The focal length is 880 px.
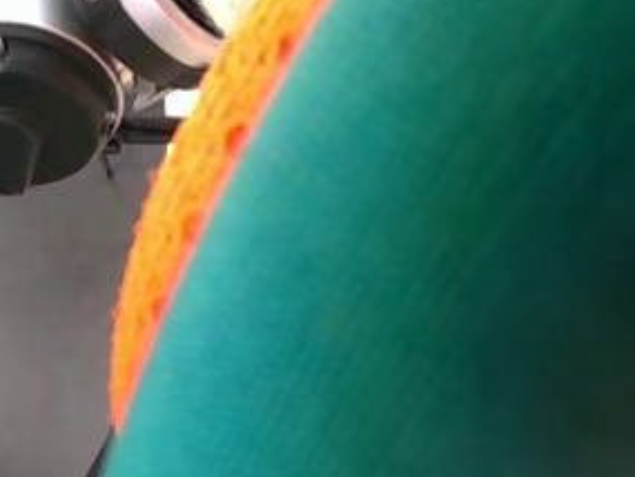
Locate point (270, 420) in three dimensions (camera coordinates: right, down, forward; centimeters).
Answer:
(-0.3, 1.2, 5.6)

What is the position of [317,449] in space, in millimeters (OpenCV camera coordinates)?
(0, 13, 56)

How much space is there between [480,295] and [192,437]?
20 mm

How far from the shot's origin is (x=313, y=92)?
0.173 ft

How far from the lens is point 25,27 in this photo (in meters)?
0.243

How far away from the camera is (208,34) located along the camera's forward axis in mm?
247

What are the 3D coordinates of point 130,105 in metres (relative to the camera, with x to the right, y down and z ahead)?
(-0.059, -0.042, 0.276)

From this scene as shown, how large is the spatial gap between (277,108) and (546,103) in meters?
0.015

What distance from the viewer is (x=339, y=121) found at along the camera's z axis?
0.173 feet

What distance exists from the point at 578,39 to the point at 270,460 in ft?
0.100

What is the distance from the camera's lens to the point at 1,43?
9.60 inches

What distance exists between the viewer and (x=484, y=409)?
5.8 centimetres

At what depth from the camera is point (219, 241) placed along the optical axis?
0.056 metres

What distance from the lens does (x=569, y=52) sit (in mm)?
51

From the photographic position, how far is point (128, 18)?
24.7 cm

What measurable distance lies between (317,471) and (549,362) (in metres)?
0.016

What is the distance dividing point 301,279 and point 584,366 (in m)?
0.019

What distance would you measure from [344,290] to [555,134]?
0.015 m
